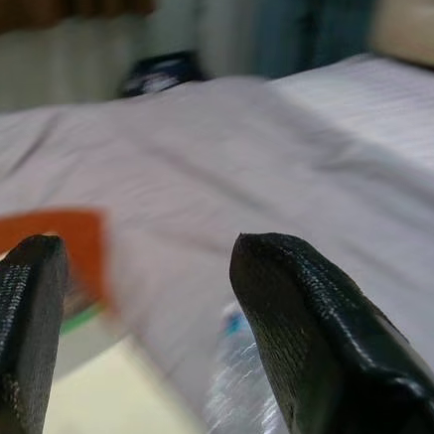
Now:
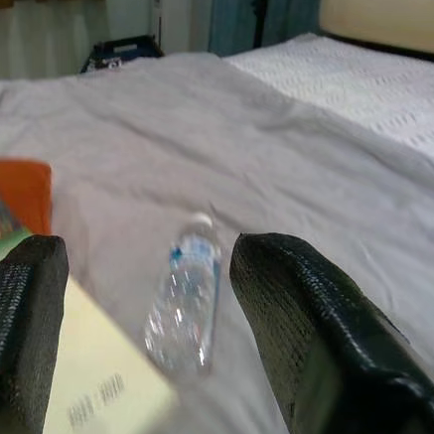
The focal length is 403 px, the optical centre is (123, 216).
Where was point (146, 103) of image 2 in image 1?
[194, 135]
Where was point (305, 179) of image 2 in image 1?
[367, 230]
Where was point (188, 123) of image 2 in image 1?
[238, 159]
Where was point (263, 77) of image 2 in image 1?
[315, 105]
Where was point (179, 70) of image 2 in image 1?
[227, 96]
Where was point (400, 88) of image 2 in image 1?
out of view
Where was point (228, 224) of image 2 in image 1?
hidden
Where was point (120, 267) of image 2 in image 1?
[176, 328]
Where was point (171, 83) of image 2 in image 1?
[219, 112]
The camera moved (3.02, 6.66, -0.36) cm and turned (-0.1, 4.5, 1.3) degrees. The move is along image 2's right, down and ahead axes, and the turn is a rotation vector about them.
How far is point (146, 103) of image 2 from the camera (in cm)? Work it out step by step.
In image 1: (194, 135)
Lens distortion: small
Without the rotation = (194, 135) rotated by (0.1, -4.5, -1.3) degrees = (160, 134)
Shift in y = 134 - 103 = 31 px
Pixels from centre = 134 - 216 = -82 px
Depth = (focal length * move down - pixels from centre * move ahead) / shift = (403 * 6.66 - (-82) * (-0.36)) / 31 = (2683.98 - 29.52) / 31 = 2654.46 / 31 = 85.6 cm
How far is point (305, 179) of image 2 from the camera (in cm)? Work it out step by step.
In image 1: (367, 230)
Lens distortion: small
Without the rotation = (367, 230) rotated by (0.1, -4.5, -1.3) degrees = (326, 224)
Shift in y = 224 - 179 = 45 px
Pixels from centre = 224 - 216 = 8 px
Depth = (focal length * move down - pixels from centre * move ahead) / shift = (403 * 6.66 - 8 * (-0.36)) / 45 = (2683.98 - (-2.88)) / 45 = 2686.86 / 45 = 59.7 cm
